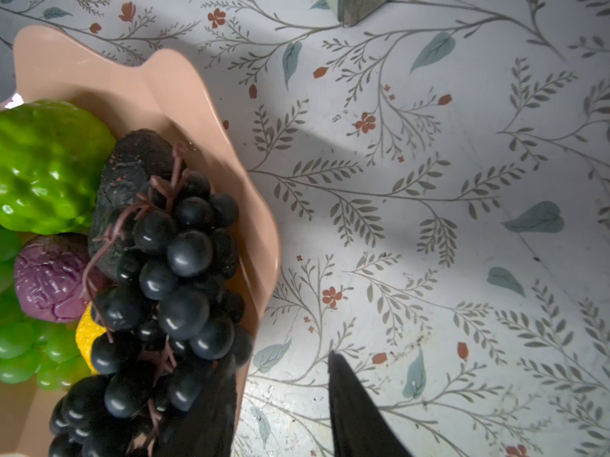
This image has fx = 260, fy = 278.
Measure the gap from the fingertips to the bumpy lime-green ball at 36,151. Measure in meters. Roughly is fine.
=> 0.15 m
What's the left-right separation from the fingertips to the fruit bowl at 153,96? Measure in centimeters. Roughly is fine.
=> left: 7 cm
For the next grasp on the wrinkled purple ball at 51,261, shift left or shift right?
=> left
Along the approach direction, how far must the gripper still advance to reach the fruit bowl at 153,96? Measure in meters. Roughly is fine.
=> 0.10 m
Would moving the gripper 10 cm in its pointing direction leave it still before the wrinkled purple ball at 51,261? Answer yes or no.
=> no
